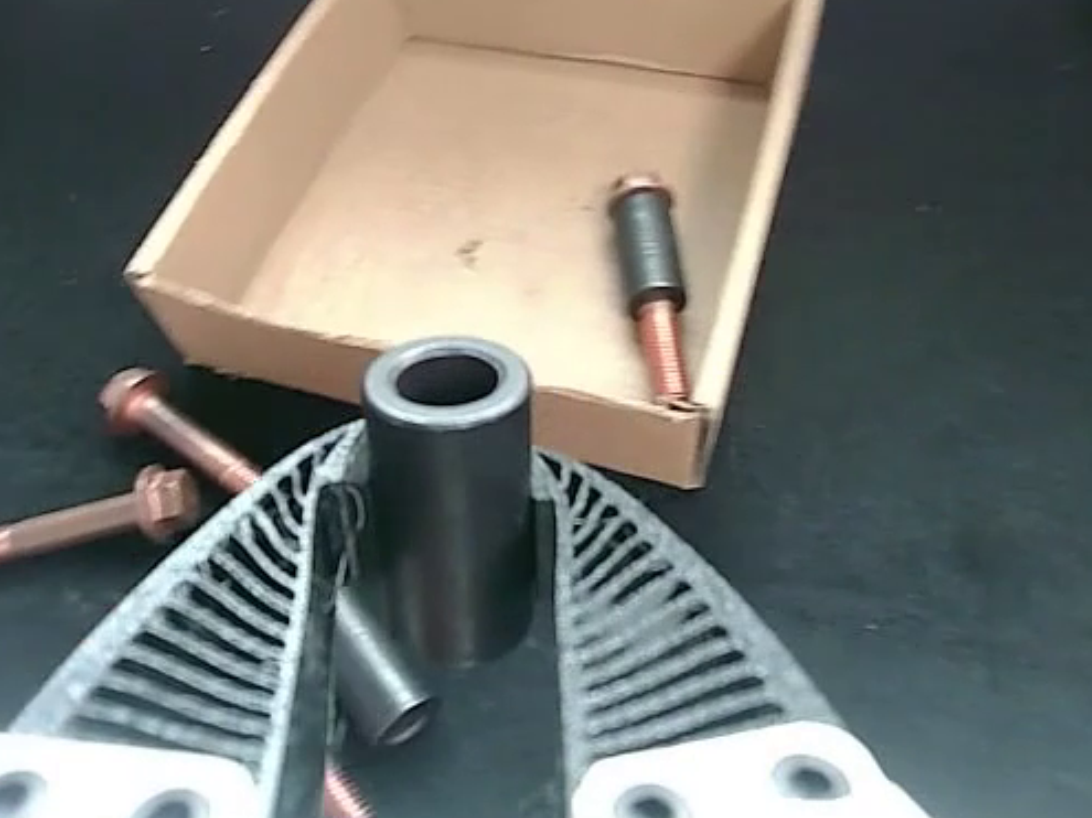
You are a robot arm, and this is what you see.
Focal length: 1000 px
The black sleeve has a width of 0.020 m.
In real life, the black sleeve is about 0.041 m long.
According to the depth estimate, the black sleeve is 0.114 m from the camera.
